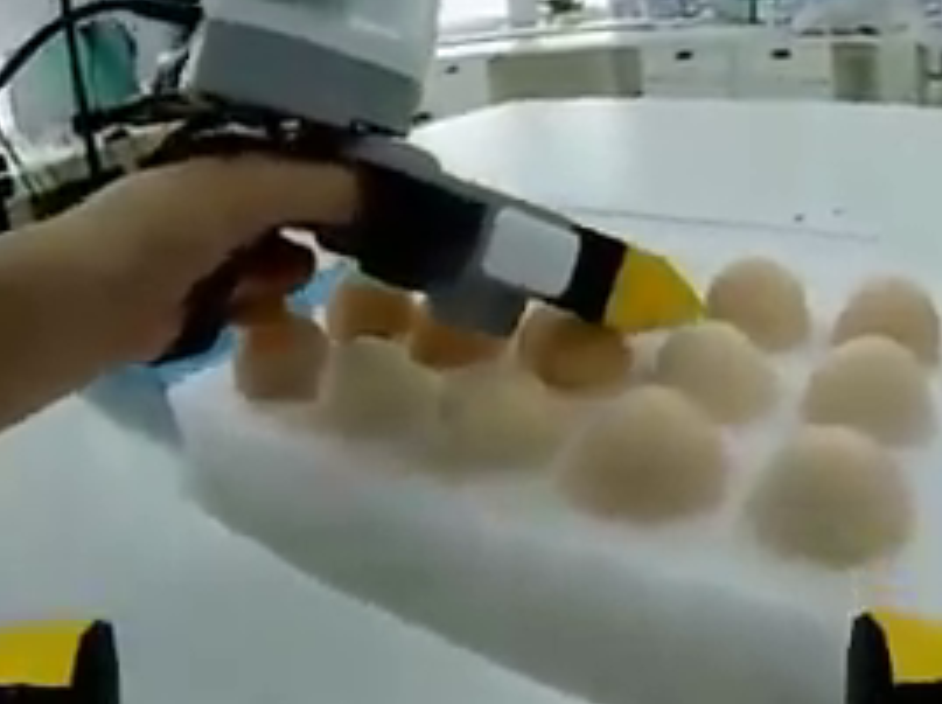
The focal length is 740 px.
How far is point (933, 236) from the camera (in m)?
0.434
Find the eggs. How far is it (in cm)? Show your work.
Position in the image: (646, 453)
Edge pixels: (565, 455), (726, 455)
Span in pixels = 726 - 565 = 161 px
Physical span ≈ 4.5 cm
Depth = focal length × physical span / span in pixels = 740 × 4.5 / 161 = 20.7 cm
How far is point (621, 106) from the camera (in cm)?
110.5
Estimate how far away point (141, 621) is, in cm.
21.0
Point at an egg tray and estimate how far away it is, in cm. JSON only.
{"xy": [506, 555], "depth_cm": 19.1}
